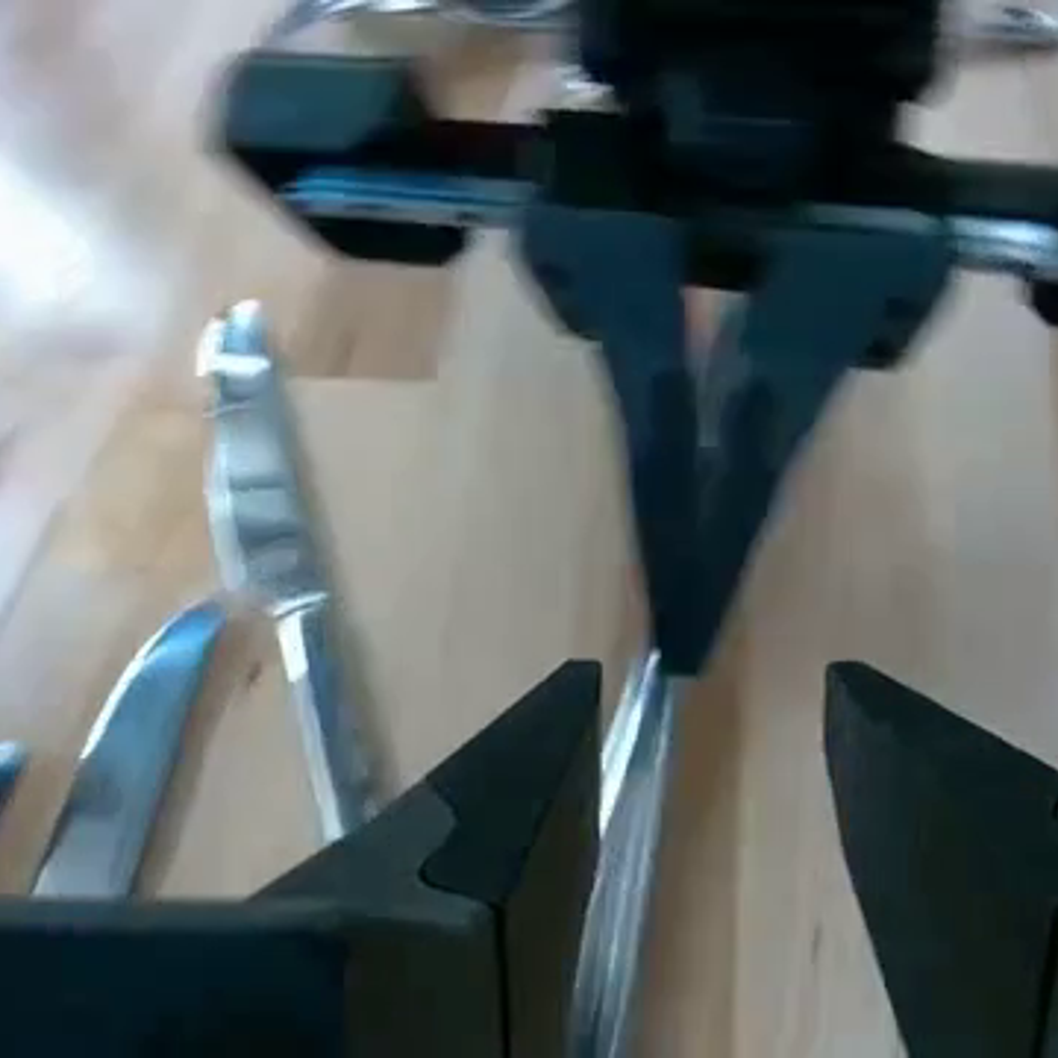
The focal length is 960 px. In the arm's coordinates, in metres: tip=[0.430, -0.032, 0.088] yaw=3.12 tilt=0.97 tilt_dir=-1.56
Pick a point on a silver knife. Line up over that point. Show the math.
Silver knife: pixel (127, 762)
Going straight down, the gripper lands at: (707, 912)
Error right in the image ~ -0.123 m
Error up in the image ~ 0.030 m
Image right, in the arm's axes = (cos(yaw), sin(yaw)) = (cos(3.12), sin(3.12)) = (-1.000, 0.022)
Image up, in the arm's axes = (-sin(yaw), cos(yaw)) = (-0.022, -1.000)
Move = error right * image right + error up * image up = -0.123 * (-1.000, 0.022) + 0.030 * (-0.022, -1.000) = (0.122, -0.033) m
New position = tip + move = (0.430, -0.032) + (0.122, -0.033) = (0.552, -0.065) m
Distance to move = sqrt(0.122**2 + (-0.033)**2) = 0.126 m
Already lined up (within 0.02 m)? 0.126 >= 0.02, so no
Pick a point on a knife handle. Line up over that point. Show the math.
Knife handle: pixel (327, 724)
Going straight down, the gripper lands at: (707, 912)
Error right in the image ~ -0.081 m
Error up in the image ~ 0.039 m
Image right, in the arm's axes = (cos(yaw), sin(yaw)) = (cos(3.12), sin(3.12)) = (-1.000, 0.022)
Image up, in the arm's axes = (-sin(yaw), cos(yaw)) = (-0.022, -1.000)
Move = error right * image right + error up * image up = -0.081 * (-1.000, 0.022) + 0.039 * (-0.022, -1.000) = (0.080, -0.041) m
New position = tip + move = (0.430, -0.032) + (0.080, -0.041) = (0.510, -0.073) m
Distance to move = sqrt(0.080**2 + (-0.041)**2) = 0.090 m
Already lined up (within 0.02 m)? 0.090 >= 0.02, so no
